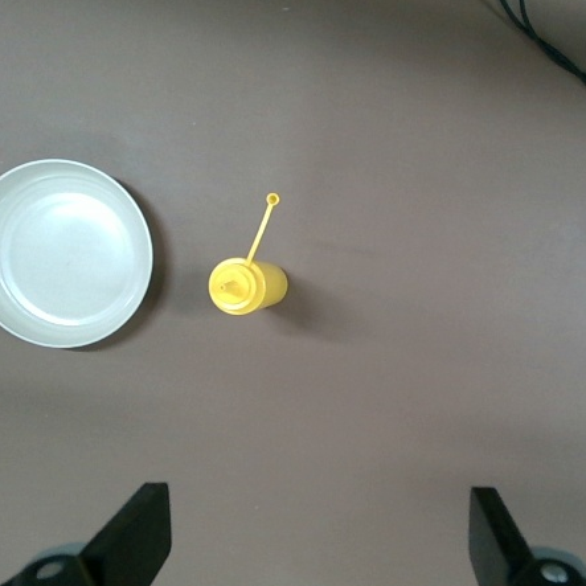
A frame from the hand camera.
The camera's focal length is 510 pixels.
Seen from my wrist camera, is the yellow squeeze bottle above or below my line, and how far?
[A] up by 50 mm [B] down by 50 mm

A

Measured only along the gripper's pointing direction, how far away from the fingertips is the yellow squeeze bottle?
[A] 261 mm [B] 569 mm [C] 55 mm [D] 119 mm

A

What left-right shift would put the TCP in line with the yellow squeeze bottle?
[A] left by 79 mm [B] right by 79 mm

A

